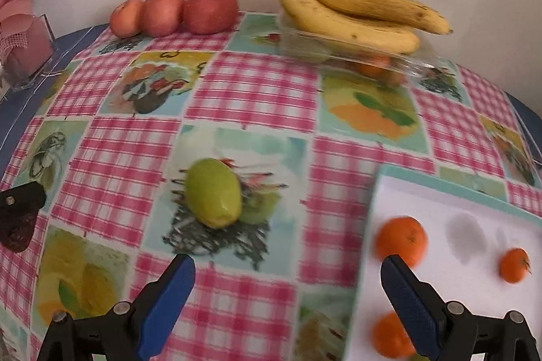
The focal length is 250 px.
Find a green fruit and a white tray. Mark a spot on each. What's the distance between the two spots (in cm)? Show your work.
Green fruit: pixel (212, 189), depth ≈ 15.4 cm
White tray: pixel (438, 204), depth ≈ 19.5 cm
Difference in the image plane ≈ 18.7 cm
Depth difference = 19.5 - 15.4 = 4.1 cm
Straight-line distance = sqrt(difference in the image plane^2 + depth difference^2) = sqrt(18.7^2 + 4.1^2) = 19.1 cm
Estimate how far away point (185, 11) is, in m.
0.253
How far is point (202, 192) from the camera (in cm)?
15.4
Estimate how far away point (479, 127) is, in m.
0.257
